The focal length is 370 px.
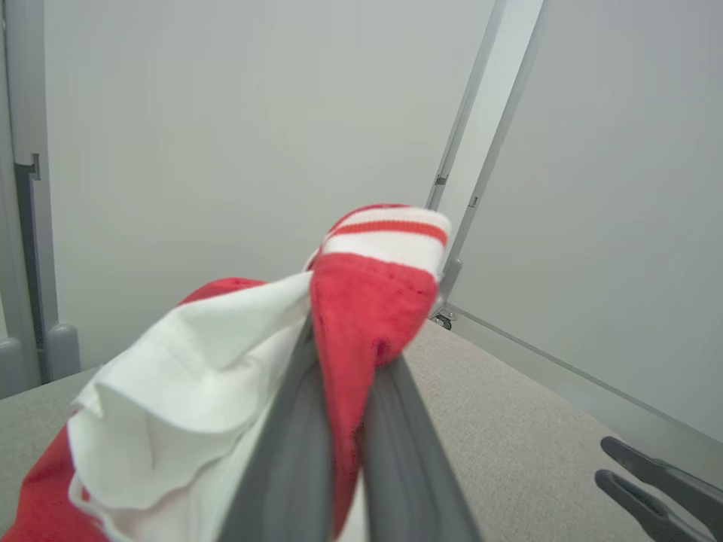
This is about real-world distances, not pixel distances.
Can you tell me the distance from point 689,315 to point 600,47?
0.62 m

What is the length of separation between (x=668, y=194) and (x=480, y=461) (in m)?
0.77

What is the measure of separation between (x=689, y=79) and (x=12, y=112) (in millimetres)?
1134

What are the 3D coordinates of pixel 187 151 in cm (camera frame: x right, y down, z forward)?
(-27.3, -18.8, 56.8)

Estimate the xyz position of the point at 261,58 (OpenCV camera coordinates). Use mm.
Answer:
(-162, -345, 580)

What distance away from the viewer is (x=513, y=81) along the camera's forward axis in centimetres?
90.4

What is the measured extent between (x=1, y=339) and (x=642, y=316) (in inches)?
47.39

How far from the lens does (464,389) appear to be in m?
0.44

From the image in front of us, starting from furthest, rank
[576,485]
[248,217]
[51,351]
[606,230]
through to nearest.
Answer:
[606,230]
[248,217]
[51,351]
[576,485]

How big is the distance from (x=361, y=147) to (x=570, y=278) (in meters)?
0.60

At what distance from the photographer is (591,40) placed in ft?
2.65

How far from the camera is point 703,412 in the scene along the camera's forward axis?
0.81 metres

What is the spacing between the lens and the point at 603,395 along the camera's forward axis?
3.019ft

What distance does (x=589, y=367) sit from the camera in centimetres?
93.1

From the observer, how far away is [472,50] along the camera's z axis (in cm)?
92.5

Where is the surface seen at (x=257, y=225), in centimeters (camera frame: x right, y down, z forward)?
(-20.9, -9.2, 73.3)

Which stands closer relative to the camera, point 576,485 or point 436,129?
point 576,485

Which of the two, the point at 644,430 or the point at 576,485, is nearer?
the point at 576,485

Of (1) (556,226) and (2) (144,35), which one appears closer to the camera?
(2) (144,35)

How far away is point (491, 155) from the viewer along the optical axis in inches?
37.86

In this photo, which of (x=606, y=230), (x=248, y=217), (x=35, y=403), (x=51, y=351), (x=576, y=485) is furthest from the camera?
(x=606, y=230)

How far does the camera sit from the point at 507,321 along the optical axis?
3.360 feet

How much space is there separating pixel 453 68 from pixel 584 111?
0.33 meters
